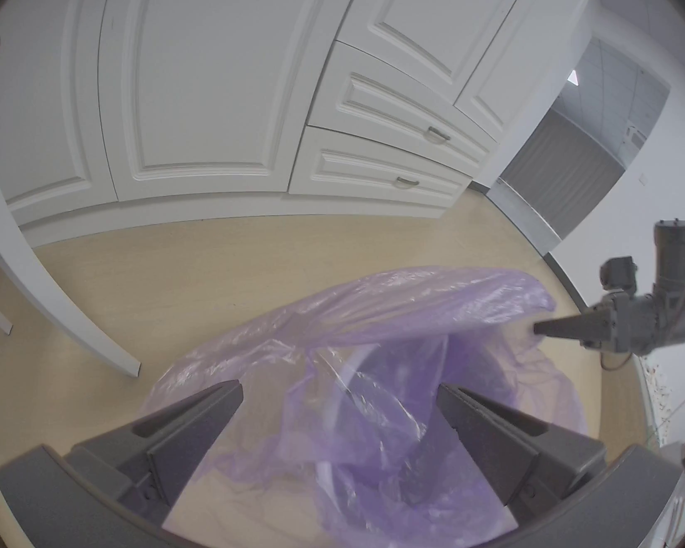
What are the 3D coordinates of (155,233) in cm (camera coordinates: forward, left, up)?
(40.6, 44.0, 9.9)

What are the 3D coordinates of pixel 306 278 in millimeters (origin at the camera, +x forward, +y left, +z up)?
(492, 83, -9)

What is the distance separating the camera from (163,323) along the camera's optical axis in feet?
1.012

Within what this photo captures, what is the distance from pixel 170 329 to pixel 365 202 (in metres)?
0.640

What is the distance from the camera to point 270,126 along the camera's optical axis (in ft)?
1.236

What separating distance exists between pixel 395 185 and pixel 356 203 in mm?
146

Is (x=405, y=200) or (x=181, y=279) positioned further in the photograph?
(x=405, y=200)

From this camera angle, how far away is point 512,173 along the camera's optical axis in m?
4.784

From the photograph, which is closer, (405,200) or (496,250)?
(405,200)

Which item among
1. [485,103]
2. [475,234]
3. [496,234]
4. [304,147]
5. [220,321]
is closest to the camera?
[220,321]

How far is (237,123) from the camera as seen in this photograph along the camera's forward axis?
1.119ft

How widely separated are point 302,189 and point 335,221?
0.531ft

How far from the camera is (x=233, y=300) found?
0.391 metres

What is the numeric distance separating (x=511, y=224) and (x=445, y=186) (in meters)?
1.720

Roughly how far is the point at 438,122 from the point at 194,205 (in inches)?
27.15

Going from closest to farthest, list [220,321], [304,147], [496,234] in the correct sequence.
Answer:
1. [220,321]
2. [304,147]
3. [496,234]

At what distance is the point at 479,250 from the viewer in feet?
3.284

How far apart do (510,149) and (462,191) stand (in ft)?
5.161

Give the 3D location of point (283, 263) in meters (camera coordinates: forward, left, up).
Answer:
(0.493, 0.138, 0.025)

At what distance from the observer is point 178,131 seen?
0.293 m

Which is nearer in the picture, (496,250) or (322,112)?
(322,112)

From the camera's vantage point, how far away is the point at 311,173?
51.7 cm

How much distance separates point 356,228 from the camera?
27.18 inches
